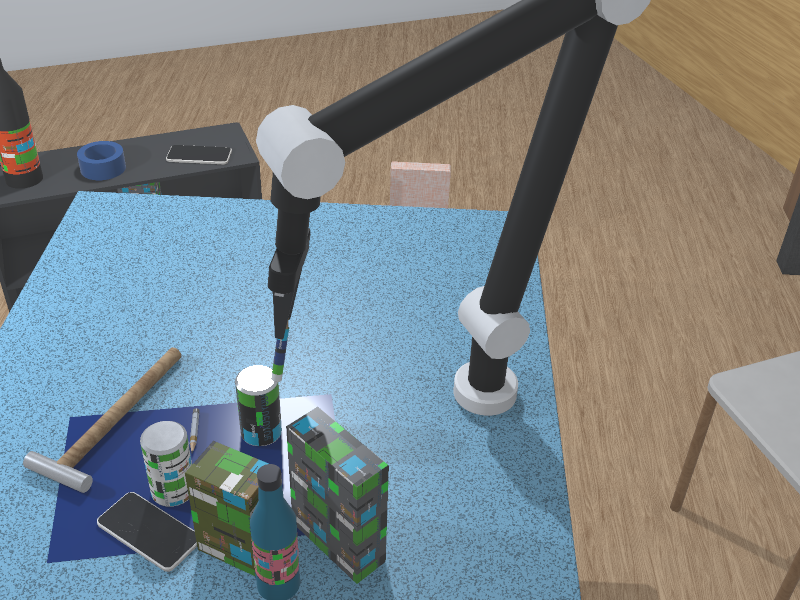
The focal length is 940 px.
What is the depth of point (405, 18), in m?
4.946
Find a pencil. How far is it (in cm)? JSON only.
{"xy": [194, 429], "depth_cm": 151.8}
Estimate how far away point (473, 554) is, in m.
1.359
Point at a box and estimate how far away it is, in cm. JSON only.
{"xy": [224, 503], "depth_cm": 124.4}
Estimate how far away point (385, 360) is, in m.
1.674
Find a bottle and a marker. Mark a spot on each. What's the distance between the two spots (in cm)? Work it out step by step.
Bottle: pixel (274, 538), depth ≈ 120.2 cm
Marker: pixel (280, 357), depth ≈ 133.7 cm
Offset across the image ≈ 22.3 cm
Depth offset = 133.7 − 120.2 = 13.5 cm
Total distance = √(offset across the image² + depth offset²) = √(22.3² + 13.5²) = 26.1 cm
